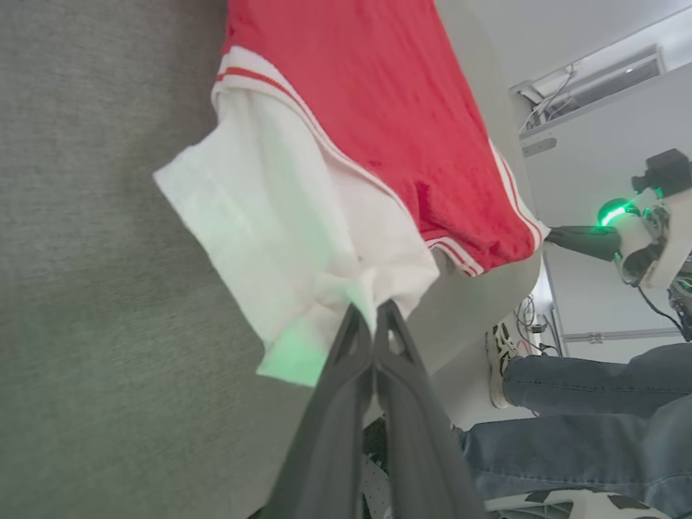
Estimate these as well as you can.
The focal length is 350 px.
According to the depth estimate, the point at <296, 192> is 13.9 centimeters from the camera.
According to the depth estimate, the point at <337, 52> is 23.3 centimeters from the camera.
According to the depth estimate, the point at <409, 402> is 6.8 centimeters from the camera.
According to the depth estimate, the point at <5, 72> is 13.2 centimeters from the camera.
